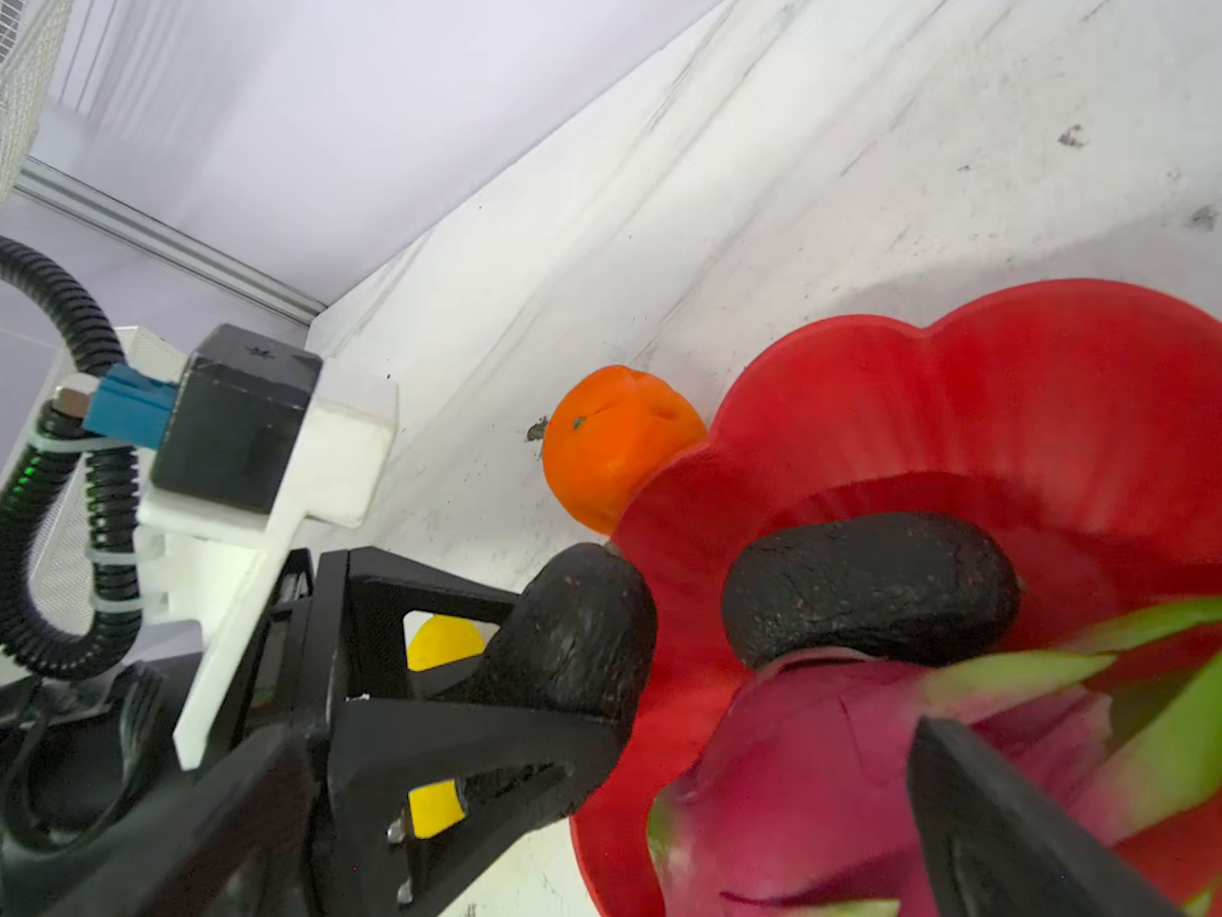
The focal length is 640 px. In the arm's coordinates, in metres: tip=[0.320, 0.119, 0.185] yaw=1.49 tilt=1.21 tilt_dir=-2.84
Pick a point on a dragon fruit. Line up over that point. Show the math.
Dragon fruit: at (785, 845)
Where the gripper would land: (861, 782)
Offset right in the picture ≈ -0.018 m
Offset up in the picture ≈ -0.012 m
Picture right, in the arm's axes = (cos(yaw), sin(yaw)) = (cos(1.49), sin(1.49)) = (0.081, 0.997)
Picture up, in the arm's axes = (-sin(yaw), cos(yaw)) = (-0.997, 0.081)
Move = offset right × picture right + offset up × picture up = -0.018 × (0.081, 0.997) + (-0.012) × (-0.997, 0.081) = (0.011, -0.019) m
New position = tip + move = (0.320, 0.119) + (0.011, -0.019) = (0.331, 0.100) m
Distance to move = √(0.011² + (-0.019)²) = 0.022 m
Lined up before the move (within 0.02 m)? 0.022 ≥ 0.02, so no
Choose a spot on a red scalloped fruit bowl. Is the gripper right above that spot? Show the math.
Red scalloped fruit bowl: at (1076, 418)
Where the gripper would land: (861, 782)
Offset right in the picture ≈ 0.063 m
Offset up in the picture ≈ 0.087 m
Picture right, in the arm's axes = (cos(yaw), sin(yaw)) = (cos(1.49), sin(1.49)) = (0.081, 0.997)
Picture up, in the arm's axes = (-sin(yaw), cos(yaw)) = (-0.997, 0.081)
Move = offset right × picture right + offset up × picture up = 0.063 × (0.081, 0.997) + 0.087 × (-0.997, 0.081) = (-0.082, 0.070) m
New position = tip + move = (0.320, 0.119) + (-0.082, 0.070) = (0.238, 0.189) m
Distance to move = √((-0.082)² + 0.070²) = 0.108 m
Lined up (within 0.02 m)? 0.108 ≥ 0.02, so no
